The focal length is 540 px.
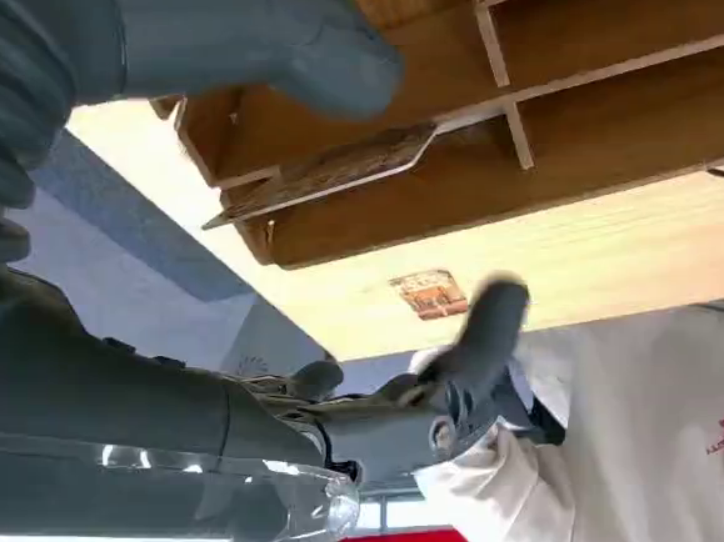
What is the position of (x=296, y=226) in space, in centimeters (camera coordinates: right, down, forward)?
(-2.4, -1.7, 20.6)

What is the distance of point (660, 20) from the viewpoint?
141mm

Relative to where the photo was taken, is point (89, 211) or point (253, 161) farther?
point (89, 211)

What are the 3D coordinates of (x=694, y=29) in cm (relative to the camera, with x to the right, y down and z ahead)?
(8.7, -6.3, 13.4)

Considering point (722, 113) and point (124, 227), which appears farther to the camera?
point (124, 227)

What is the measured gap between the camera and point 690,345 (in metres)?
0.69

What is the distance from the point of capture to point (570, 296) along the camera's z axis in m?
0.50

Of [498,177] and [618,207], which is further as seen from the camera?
[618,207]

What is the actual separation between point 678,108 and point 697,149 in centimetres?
1.7

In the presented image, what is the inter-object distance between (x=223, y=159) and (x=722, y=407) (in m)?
0.68

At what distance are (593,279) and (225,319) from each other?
1947 millimetres

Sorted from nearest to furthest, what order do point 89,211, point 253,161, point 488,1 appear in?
point 488,1, point 253,161, point 89,211

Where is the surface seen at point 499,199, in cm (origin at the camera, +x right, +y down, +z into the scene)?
(4.4, -2.3, 16.9)

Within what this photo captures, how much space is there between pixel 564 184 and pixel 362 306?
375 mm

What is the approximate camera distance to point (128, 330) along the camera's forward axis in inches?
92.58

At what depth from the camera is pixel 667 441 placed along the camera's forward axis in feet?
2.06

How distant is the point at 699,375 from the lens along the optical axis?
0.66 metres

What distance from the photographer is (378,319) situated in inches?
21.63

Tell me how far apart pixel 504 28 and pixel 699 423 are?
637mm

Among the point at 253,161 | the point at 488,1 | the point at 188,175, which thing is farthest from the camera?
the point at 188,175

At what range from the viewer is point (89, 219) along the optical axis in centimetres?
169.1

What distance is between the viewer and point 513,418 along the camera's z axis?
3.348 ft

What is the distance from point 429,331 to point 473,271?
125mm
